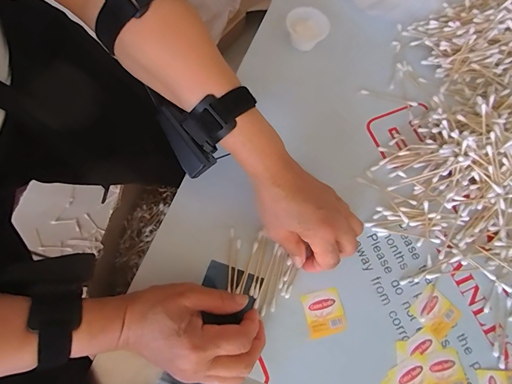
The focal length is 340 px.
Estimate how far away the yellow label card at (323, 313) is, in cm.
34.8
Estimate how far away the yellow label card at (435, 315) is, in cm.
35.7
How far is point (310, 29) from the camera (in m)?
0.424
